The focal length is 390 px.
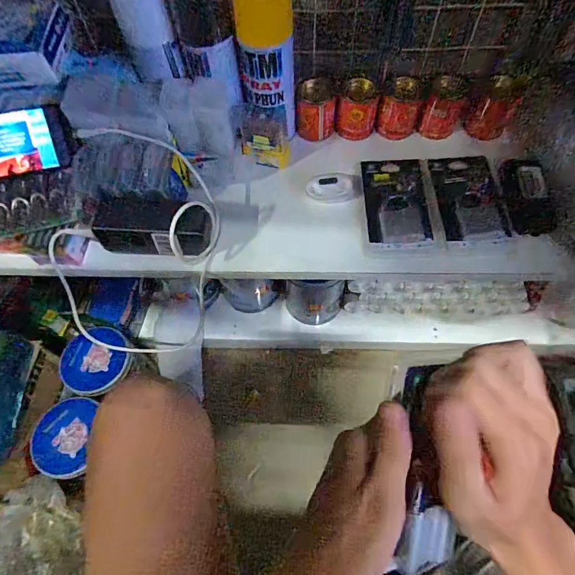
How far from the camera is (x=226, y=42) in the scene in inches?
18.03

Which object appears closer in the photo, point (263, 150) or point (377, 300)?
point (263, 150)

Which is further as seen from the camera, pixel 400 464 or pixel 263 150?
pixel 263 150

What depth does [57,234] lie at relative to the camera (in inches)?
18.69

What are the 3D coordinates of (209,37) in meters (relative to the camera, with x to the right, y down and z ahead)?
(-0.091, -0.291, 0.453)

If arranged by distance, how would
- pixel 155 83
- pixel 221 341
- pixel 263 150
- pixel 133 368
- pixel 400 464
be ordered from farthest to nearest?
pixel 221 341 > pixel 133 368 > pixel 263 150 > pixel 155 83 > pixel 400 464

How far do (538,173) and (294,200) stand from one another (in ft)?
1.053

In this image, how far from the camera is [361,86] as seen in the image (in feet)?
1.738

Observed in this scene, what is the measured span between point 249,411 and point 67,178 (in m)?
0.524

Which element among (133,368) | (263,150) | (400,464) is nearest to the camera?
(400,464)

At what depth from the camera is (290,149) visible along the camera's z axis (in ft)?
1.845

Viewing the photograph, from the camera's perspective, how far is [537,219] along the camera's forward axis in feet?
1.661

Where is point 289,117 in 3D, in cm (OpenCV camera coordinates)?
(0.3, -23.2, 53.2)

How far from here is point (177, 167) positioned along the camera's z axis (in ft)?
1.692

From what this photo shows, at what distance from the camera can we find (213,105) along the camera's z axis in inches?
19.70

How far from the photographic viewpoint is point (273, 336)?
79.8 centimetres

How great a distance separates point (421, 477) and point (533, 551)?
69 mm

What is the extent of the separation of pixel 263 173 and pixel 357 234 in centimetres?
16.4

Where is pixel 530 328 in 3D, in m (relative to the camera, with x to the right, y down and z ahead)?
(0.475, 0.080, 0.763)

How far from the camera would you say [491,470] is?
0.209 m

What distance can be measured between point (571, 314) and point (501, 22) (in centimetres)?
50.7

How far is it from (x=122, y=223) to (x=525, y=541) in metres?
0.489
